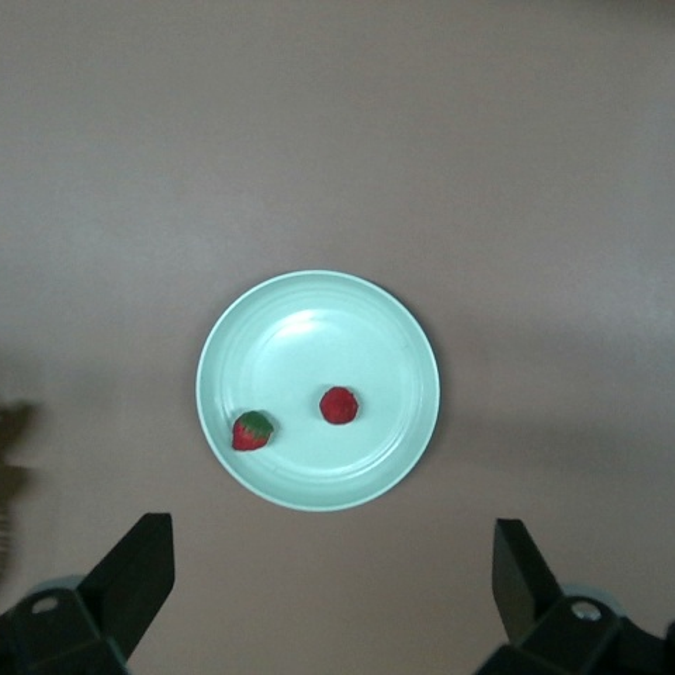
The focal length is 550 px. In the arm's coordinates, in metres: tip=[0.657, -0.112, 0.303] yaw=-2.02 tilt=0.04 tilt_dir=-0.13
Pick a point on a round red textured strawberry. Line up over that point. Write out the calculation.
Round red textured strawberry: at (338, 404)
Going straight down, the gripper lands at: (361, 399)
Gap right in the image ≈ -0.018 m
Gap up in the image ≈ -0.001 m
Image right, in the arm's axes = (cos(yaw), sin(yaw)) = (cos(-2.02), sin(-2.02)) = (-0.434, -0.901)
Image up, in the arm's axes = (-sin(yaw), cos(yaw)) = (0.901, -0.434)
Move = gap right * image right + gap up * image up = -0.018 * (-0.434, -0.901) + (-0.001) * (0.901, -0.434) = (0.007, 0.017) m
Target = tip + move = (0.657, -0.112) + (0.007, 0.017) = (0.664, -0.095) m
Length of the move = sqrt(0.007^2 + 0.017^2) = 0.018 m
Lined up before moving (within 0.02 m)? 0.018 < 0.02, so yes
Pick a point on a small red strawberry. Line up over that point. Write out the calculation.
Small red strawberry: at (253, 429)
Going straight down, the gripper lands at: (361, 399)
Gap right in the image ≈ -0.088 m
Gap up in the image ≈ -0.020 m
Image right, in the arm's axes = (cos(yaw), sin(yaw)) = (cos(-2.02), sin(-2.02)) = (-0.434, -0.901)
Image up, in the arm's axes = (-sin(yaw), cos(yaw)) = (0.901, -0.434)
Move = gap right * image right + gap up * image up = -0.088 * (-0.434, -0.901) + (-0.020) * (0.901, -0.434) = (0.020, 0.088) m
Target = tip + move = (0.657, -0.112) + (0.020, 0.088) = (0.677, -0.024) m
Length of the move = sqrt(0.020^2 + 0.088^2) = 0.090 m
Lined up before moving (within 0.02 m)? 0.090 >= 0.02, so no
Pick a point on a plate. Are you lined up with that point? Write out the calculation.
Plate: at (310, 331)
Going straight down, the gripper lands at: (361, 399)
Gap right in the image ≈ -0.042 m
Gap up in the image ≈ 0.059 m
Image right, in the arm's axes = (cos(yaw), sin(yaw)) = (cos(-2.02), sin(-2.02)) = (-0.434, -0.901)
Image up, in the arm's axes = (-sin(yaw), cos(yaw)) = (0.901, -0.434)
Move = gap right * image right + gap up * image up = -0.042 * (-0.434, -0.901) + 0.059 * (0.901, -0.434) = (0.071, 0.012) m
Target = tip + move = (0.657, -0.112) + (0.071, 0.012) = (0.728, -0.100) m
Length of the move = sqrt(0.071^2 + 0.012^2) = 0.072 m
Lined up (within 0.02 m)? 0.072 >= 0.02, so no
